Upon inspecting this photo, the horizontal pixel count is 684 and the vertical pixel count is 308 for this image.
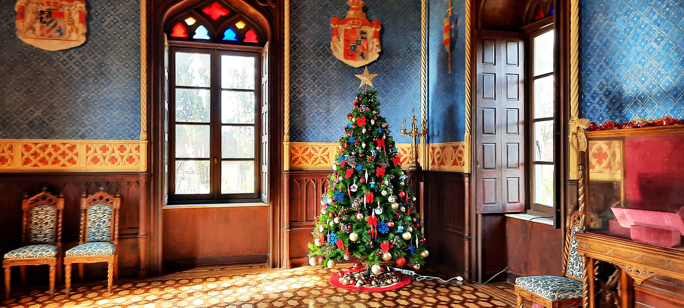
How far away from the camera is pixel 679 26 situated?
306cm

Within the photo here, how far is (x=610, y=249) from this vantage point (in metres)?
2.77

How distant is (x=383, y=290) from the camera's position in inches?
186

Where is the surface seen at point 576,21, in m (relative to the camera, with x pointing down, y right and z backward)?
(-1.16, 2.05, -3.87)

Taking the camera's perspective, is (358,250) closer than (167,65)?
Yes

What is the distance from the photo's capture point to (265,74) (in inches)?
237

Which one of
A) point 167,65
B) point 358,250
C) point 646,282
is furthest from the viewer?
point 167,65

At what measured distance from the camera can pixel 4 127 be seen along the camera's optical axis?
5016 mm

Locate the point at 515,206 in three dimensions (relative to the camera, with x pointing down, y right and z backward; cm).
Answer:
(62, 206, -525)

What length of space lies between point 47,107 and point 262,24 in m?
2.79

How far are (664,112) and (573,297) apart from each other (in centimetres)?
145

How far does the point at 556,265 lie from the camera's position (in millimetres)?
4375

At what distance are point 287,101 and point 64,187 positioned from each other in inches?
111

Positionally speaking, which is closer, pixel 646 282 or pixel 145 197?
pixel 646 282

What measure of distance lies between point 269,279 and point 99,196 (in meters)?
2.20

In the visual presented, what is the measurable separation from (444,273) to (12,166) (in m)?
5.20

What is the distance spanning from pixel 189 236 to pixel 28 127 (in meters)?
2.22

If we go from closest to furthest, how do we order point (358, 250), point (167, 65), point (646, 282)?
point (646, 282) < point (358, 250) < point (167, 65)

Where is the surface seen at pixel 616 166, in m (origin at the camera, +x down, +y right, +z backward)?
(0.08, 1.77, -2.86)

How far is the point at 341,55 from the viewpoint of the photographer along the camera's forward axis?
5969 millimetres

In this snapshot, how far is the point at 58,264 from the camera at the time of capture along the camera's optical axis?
5.00 metres

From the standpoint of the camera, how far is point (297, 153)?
19.2ft

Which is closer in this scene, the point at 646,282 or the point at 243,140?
the point at 646,282
